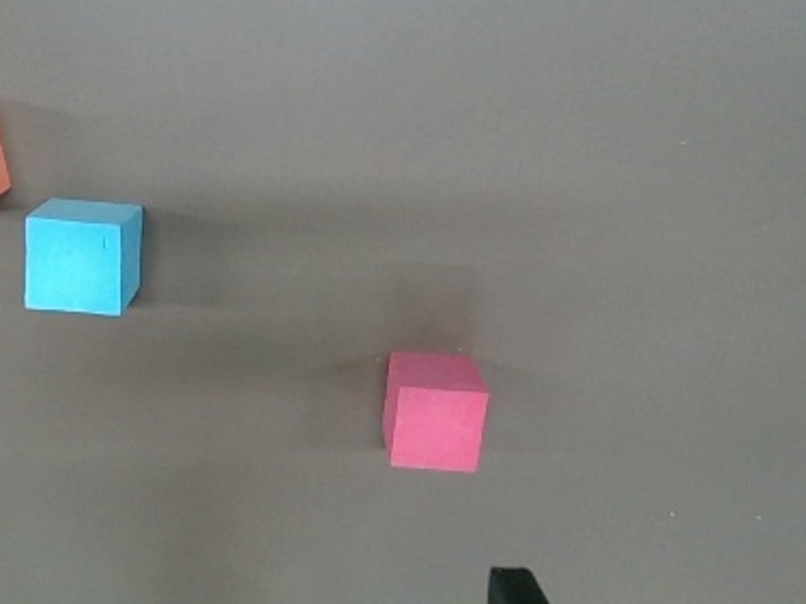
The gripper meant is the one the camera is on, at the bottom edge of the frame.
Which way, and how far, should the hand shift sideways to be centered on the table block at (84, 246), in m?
left by 0.119 m
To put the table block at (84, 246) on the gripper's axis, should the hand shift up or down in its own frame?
up
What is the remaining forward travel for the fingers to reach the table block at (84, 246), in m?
about 0.343 m
